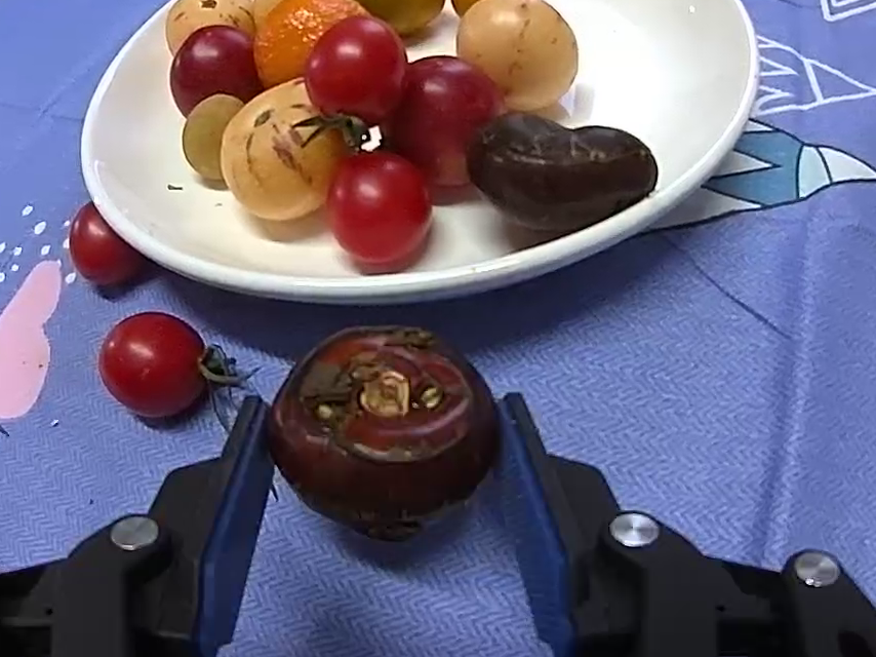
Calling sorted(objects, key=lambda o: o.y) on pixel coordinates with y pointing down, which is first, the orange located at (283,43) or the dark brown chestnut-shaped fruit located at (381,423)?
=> the orange
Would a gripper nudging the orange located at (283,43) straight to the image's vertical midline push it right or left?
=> right
